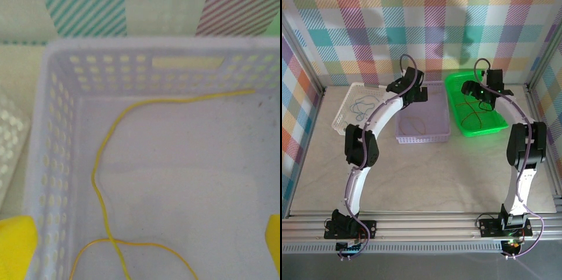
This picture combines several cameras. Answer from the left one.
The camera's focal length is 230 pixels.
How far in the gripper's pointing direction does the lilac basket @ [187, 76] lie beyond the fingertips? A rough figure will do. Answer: 18 centimetres
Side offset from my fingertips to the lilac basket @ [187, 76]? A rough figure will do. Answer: right by 4 centimetres
